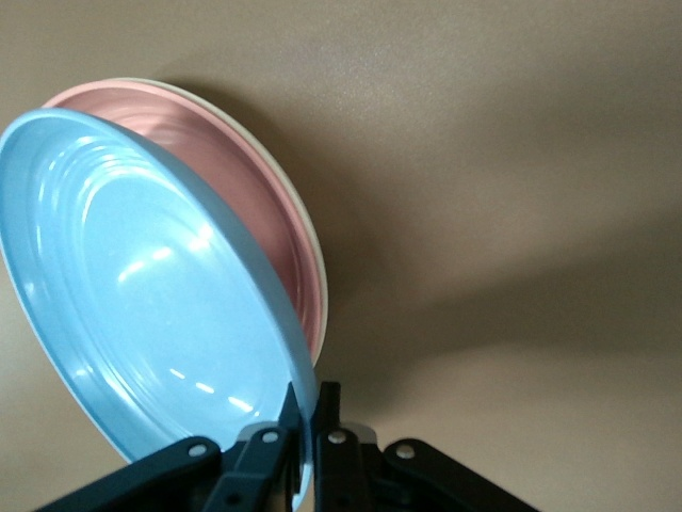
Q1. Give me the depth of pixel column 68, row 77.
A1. Around 23.6 centimetres

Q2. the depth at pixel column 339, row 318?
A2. Around 22.8 centimetres

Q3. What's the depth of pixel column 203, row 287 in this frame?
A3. Around 17.0 centimetres

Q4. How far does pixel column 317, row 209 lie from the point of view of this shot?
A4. Around 21.0 centimetres

